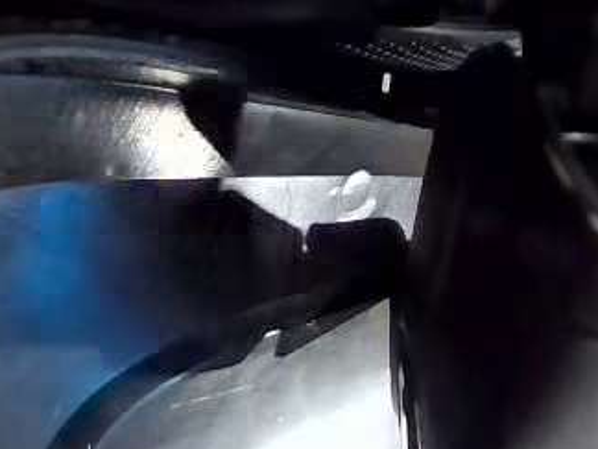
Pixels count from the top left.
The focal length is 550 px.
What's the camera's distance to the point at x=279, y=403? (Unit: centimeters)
around 11.5 centimeters
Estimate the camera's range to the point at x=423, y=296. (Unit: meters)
around 0.076 meters
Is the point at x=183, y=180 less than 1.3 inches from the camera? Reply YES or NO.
NO
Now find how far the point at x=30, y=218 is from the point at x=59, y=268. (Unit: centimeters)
around 0.9 centimeters
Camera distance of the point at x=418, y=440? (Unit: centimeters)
around 8.5 centimeters
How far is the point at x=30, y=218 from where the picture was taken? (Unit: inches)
around 2.9 inches
